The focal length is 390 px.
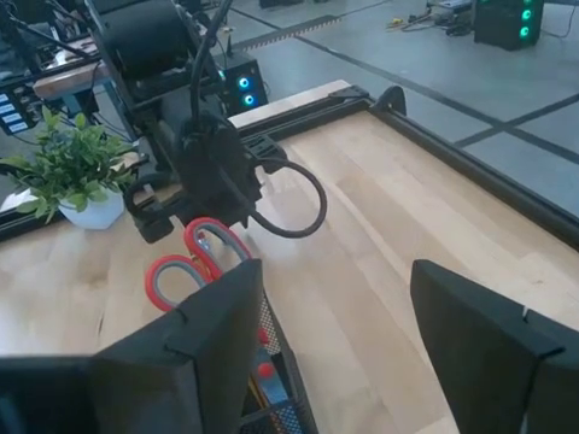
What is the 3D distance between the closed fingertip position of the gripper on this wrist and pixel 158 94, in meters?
0.277

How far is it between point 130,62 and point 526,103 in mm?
2379

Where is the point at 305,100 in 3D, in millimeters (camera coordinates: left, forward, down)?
(-33, 789, -233)

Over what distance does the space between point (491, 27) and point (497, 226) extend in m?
3.132

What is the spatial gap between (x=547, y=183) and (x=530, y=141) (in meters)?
0.351

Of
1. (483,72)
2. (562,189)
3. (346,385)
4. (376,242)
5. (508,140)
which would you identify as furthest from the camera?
(483,72)

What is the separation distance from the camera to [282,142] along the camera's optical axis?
2.251 feet

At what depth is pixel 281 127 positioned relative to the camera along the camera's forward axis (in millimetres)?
704

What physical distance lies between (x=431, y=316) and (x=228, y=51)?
3336mm

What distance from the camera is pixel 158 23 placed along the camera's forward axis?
31.2 centimetres

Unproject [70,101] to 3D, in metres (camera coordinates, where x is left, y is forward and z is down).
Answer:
(0.940, 1.726, -0.495)

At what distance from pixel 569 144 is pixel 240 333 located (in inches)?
84.85

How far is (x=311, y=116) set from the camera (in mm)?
710

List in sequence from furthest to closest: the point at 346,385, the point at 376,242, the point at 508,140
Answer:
the point at 508,140
the point at 376,242
the point at 346,385

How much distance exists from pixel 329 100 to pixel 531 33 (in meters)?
2.806

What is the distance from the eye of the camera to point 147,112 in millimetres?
336

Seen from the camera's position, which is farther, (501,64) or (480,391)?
(501,64)

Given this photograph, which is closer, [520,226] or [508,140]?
[520,226]

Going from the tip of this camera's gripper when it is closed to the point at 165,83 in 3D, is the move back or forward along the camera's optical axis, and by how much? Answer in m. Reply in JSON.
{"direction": "forward", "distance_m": 0.215}

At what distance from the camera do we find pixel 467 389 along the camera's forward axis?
0.255ft

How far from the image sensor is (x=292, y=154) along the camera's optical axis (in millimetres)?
642

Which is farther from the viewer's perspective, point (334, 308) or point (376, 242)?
point (376, 242)

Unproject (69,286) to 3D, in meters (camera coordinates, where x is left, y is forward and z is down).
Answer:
(0.281, 0.514, 0.089)

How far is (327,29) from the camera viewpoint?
4325 mm

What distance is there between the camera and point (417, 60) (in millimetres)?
3011

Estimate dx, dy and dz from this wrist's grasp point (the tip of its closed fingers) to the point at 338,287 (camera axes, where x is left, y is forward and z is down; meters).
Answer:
(-0.034, 0.291, 0.053)

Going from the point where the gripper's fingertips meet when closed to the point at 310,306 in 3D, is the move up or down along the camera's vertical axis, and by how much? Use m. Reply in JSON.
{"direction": "down", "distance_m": 0.070}
